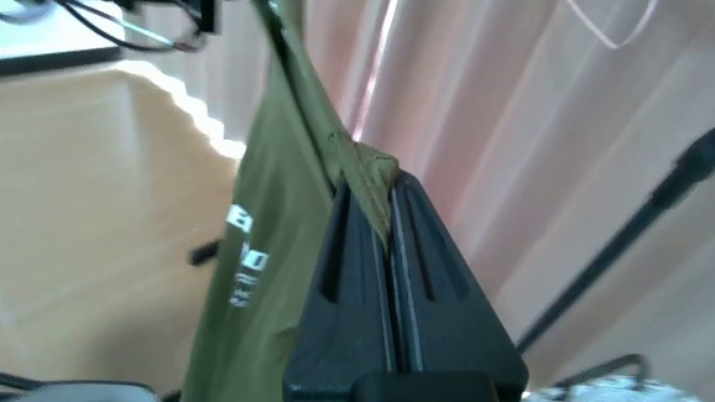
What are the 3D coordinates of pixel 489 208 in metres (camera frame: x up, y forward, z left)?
(-0.015, 0.805, -0.262)

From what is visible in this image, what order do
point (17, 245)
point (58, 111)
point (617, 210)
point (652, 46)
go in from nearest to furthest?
1. point (652, 46)
2. point (617, 210)
3. point (17, 245)
4. point (58, 111)

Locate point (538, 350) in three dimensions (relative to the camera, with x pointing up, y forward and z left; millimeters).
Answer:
(-336, 906, -406)

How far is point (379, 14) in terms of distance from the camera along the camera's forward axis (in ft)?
2.406

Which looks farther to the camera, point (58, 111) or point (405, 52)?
point (58, 111)

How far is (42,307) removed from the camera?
892 mm

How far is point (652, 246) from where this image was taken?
0.665m

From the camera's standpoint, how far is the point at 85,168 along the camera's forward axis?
1195mm

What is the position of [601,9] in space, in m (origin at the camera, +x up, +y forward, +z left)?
(0.265, 0.551, -0.337)

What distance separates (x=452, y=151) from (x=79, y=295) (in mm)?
906

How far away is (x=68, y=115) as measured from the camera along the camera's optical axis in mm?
1354

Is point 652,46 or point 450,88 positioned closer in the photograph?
point 652,46

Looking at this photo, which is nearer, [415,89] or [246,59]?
[415,89]

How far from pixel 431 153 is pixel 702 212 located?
0.434m

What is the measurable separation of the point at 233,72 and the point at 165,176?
39.9 centimetres

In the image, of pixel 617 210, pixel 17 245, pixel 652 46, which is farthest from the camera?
pixel 17 245

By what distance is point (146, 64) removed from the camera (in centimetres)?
138.1

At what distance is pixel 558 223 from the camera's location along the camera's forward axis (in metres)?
0.736

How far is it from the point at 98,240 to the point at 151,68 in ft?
2.195

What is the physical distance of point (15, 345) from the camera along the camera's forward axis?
0.830 meters

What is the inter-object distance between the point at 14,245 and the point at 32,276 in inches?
4.79

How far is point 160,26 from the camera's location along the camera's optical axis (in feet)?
4.227

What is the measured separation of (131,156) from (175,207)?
0.279 m
